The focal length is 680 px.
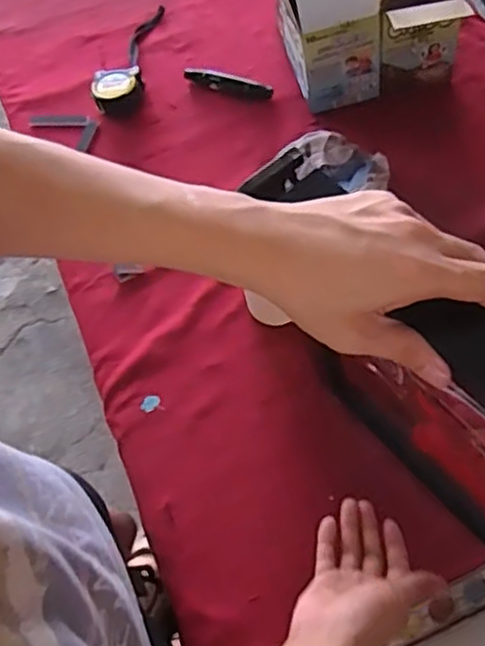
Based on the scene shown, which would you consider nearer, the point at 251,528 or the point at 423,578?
the point at 423,578

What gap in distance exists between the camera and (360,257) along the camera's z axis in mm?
338

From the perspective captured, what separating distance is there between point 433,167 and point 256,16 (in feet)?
1.305

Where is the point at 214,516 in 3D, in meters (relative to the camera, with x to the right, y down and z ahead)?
(-0.026, 0.194, 0.712)

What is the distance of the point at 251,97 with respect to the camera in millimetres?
940

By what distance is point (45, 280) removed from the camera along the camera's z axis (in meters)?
1.705

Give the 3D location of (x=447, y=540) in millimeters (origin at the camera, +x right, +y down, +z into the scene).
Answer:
(202, 210, 668)

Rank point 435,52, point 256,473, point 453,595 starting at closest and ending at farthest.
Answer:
1. point 453,595
2. point 256,473
3. point 435,52

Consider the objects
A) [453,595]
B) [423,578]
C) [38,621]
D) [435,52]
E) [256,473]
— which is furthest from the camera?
[435,52]

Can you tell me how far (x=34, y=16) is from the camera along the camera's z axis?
1.071 metres

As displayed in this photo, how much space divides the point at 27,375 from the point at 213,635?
1.057 m

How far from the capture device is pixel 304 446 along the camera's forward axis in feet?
2.371

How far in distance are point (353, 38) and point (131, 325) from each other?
44.7 centimetres

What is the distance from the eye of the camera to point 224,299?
81.3 centimetres

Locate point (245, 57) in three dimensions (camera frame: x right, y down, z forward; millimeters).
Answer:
(6, -402, 993)

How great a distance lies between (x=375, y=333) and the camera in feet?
1.180

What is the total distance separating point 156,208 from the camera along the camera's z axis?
34.7 centimetres

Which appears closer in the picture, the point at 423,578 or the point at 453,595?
the point at 423,578

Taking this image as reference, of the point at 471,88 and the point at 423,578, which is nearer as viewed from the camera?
the point at 423,578

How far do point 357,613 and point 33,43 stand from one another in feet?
3.017

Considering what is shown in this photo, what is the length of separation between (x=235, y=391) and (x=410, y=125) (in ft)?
1.408

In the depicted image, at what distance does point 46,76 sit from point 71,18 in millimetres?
139

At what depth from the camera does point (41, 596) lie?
1.471 feet
